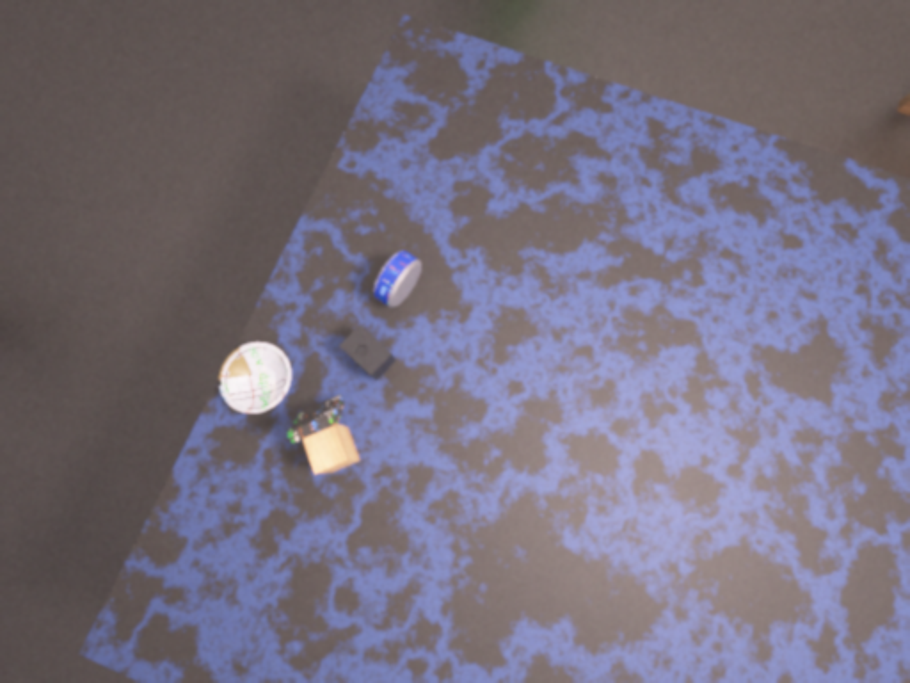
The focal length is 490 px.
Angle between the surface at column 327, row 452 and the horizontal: 0°
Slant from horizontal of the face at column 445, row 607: 0°
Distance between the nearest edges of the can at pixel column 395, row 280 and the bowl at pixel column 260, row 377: 6.4 in
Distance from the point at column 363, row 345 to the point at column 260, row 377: 7.0 in
